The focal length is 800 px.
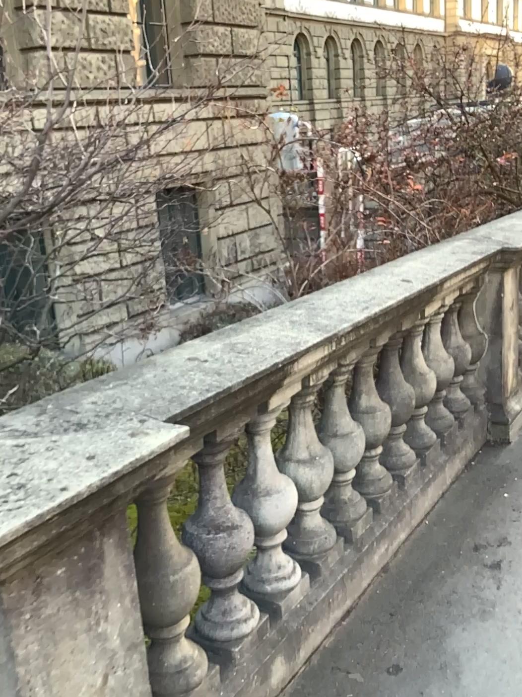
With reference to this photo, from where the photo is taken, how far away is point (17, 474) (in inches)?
55.0

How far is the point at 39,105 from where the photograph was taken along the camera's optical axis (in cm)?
205

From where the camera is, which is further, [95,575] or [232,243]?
[232,243]

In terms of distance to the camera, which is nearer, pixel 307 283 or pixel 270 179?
pixel 270 179

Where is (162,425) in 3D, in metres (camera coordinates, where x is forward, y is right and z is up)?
(1.64, -0.20, -0.16)

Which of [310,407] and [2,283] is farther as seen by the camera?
[310,407]

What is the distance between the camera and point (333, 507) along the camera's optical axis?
279 cm

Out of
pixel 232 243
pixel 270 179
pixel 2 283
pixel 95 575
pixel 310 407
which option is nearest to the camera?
pixel 95 575

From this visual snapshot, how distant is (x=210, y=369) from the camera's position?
1962 millimetres

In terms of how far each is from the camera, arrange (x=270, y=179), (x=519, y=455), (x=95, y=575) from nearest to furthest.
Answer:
(x=95, y=575)
(x=270, y=179)
(x=519, y=455)

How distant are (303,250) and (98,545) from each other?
2.86 meters

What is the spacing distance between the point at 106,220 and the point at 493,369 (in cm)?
258

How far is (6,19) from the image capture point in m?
2.05

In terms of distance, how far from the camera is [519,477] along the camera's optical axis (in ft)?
12.3

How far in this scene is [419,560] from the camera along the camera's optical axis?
10.1 ft

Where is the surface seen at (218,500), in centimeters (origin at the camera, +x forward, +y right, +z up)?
(215, -11, -41)

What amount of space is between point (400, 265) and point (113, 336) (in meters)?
1.40

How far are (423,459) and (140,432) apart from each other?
2148mm

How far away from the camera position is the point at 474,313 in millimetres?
3917

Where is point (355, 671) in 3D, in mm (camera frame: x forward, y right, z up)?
(2470, 291, -988)

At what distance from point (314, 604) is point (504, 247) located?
84.0 inches

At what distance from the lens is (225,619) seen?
225cm

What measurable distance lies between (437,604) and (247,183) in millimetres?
1768
